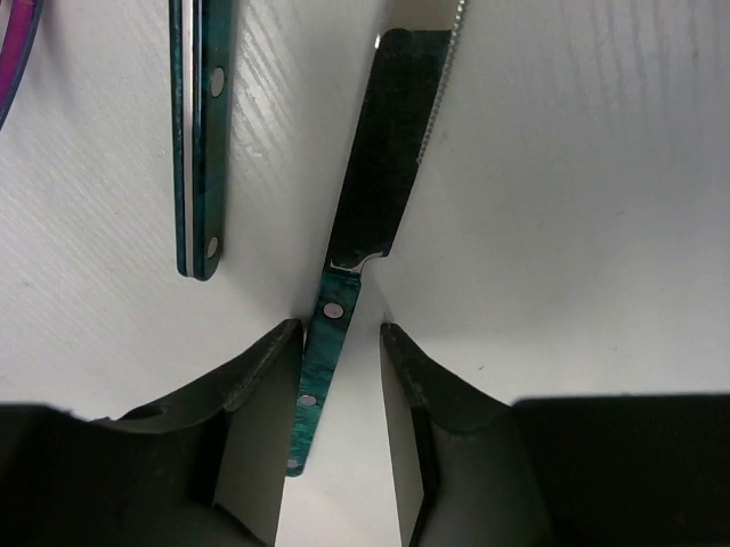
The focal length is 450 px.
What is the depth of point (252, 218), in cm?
12.4
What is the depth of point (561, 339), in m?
0.145
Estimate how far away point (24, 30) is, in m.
0.095
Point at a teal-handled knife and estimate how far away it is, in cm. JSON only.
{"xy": [201, 23], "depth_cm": 9.0}
